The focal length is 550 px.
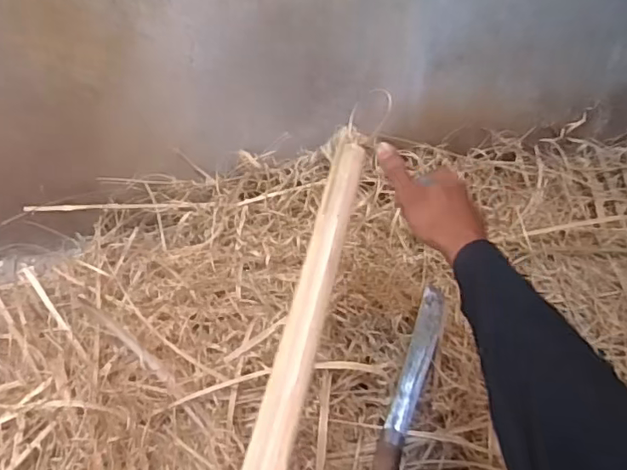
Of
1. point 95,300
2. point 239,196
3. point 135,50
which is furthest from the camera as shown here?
point 239,196

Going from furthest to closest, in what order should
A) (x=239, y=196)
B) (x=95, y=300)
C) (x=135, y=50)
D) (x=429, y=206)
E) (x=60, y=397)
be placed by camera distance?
(x=239, y=196) → (x=95, y=300) → (x=60, y=397) → (x=135, y=50) → (x=429, y=206)

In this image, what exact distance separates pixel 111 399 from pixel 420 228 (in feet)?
1.85

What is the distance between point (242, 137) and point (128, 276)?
316 millimetres

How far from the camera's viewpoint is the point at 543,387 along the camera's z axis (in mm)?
402

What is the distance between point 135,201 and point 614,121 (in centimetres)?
91.6

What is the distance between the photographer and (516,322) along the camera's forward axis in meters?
0.43

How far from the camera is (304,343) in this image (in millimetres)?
420

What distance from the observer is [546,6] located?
822 mm

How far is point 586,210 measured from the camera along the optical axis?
3.330ft

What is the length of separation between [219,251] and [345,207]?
0.48m

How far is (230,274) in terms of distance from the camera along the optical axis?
3.063 feet

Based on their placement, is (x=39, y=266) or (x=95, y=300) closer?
(x=95, y=300)

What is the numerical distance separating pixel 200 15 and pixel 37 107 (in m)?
0.30

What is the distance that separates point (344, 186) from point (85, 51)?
0.46m

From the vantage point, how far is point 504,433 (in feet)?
1.43

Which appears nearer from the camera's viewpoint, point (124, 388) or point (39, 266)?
point (124, 388)

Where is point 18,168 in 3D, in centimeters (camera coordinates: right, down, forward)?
(-50.9, -11.4, 90.6)

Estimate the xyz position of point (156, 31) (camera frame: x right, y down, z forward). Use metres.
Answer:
(-0.218, -0.282, 0.727)

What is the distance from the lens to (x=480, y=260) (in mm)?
464

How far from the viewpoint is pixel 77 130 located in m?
0.86

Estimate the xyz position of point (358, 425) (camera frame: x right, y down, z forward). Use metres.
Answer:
(0.061, 0.265, 0.796)

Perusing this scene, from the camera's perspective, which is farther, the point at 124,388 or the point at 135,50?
the point at 124,388
